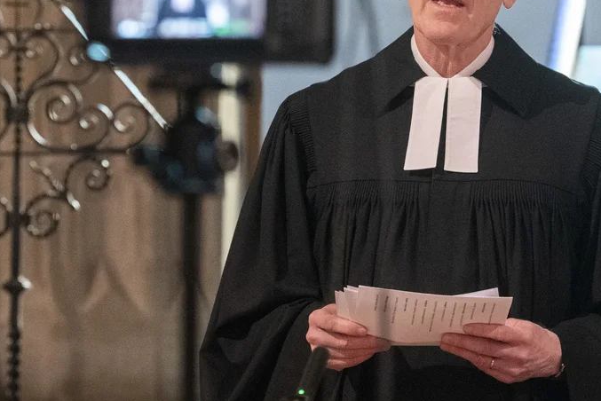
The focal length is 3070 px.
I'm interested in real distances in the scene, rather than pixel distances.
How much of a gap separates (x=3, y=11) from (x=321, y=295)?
266 inches

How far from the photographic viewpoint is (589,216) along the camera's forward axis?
5828 millimetres

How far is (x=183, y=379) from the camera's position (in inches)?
118

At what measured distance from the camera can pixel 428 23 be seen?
5.78 meters

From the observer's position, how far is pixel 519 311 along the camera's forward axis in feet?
18.7

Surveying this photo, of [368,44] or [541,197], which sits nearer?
[368,44]

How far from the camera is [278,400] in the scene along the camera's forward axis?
5590mm

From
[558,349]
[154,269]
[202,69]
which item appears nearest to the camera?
[202,69]

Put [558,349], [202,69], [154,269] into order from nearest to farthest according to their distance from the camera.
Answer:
[202,69] → [558,349] → [154,269]

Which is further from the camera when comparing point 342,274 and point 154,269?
point 154,269

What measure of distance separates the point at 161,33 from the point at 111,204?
9.17 metres

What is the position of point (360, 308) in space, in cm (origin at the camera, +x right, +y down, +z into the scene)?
(10, 17, 486)

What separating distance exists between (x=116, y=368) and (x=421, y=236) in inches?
250

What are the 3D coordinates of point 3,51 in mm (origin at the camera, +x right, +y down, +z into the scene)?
(-1085, -544, 11227)

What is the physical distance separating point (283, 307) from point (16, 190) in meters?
4.27

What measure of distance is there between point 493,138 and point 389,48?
0.35 m

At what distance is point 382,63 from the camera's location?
20.1 ft

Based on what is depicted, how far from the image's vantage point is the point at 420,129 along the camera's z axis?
19.3 feet

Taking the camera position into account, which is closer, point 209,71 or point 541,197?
point 209,71

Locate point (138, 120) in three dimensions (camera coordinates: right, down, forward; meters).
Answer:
(-0.64, -0.32, 12.11)

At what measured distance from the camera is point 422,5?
576 cm

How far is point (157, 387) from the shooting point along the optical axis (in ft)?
39.3

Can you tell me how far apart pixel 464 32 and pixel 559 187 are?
344mm
